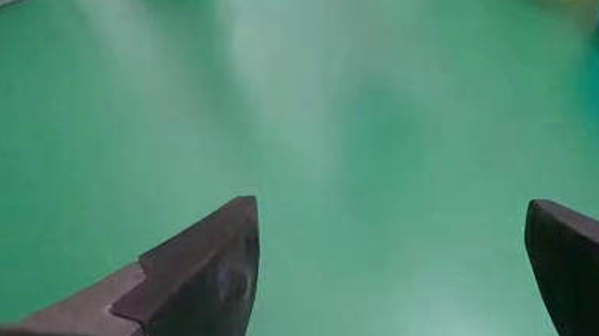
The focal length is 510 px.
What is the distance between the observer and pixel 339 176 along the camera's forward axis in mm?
231

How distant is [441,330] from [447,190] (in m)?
0.062

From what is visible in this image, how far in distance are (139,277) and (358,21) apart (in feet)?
0.884

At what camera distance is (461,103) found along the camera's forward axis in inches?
9.71

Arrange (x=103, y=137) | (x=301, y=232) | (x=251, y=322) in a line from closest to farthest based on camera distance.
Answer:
(x=251, y=322) → (x=301, y=232) → (x=103, y=137)

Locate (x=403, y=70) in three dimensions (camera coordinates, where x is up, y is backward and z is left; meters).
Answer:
(0.054, -0.272, -0.058)

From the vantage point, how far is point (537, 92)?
241 millimetres

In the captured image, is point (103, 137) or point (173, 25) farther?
point (173, 25)

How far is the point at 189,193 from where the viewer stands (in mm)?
242

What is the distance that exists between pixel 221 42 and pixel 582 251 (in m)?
0.275

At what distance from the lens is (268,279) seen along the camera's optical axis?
20.3 cm

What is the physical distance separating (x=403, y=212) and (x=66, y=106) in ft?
0.691

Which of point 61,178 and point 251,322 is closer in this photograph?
point 251,322

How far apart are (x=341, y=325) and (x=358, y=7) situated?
0.703 ft

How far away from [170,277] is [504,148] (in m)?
0.189

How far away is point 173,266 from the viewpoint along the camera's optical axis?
74 mm

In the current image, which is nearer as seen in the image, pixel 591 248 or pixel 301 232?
pixel 591 248

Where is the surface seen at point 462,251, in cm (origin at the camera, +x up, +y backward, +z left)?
(-3.2, -19.3, -6.4)

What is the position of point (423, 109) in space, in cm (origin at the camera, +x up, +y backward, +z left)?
(2.9, -24.9, -6.3)

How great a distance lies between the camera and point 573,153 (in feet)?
0.698

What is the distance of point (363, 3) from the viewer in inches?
12.77

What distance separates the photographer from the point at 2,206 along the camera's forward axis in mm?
260

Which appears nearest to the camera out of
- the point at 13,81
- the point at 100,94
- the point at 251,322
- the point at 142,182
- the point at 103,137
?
the point at 251,322
